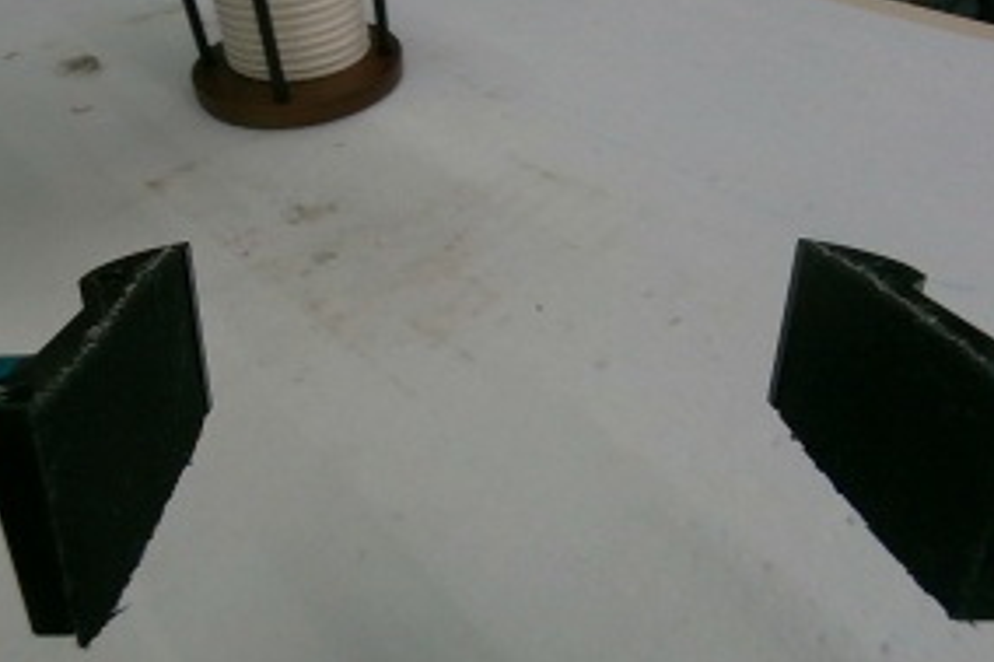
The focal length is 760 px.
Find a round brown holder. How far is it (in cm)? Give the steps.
Pixel: (236, 96)
Opposite edges: (199, 93), (400, 71)
Size in pixels = sqrt((400 - 199)^2 + (93 - 71)^2) = 202 px
Physical size: about 9.8 cm
Distance from the camera = focal length * physical size / size in pixels = 760 * 9.8 / 202 = 36.9 cm
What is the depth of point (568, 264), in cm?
27.4
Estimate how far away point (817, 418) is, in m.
0.100
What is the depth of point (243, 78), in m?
0.368
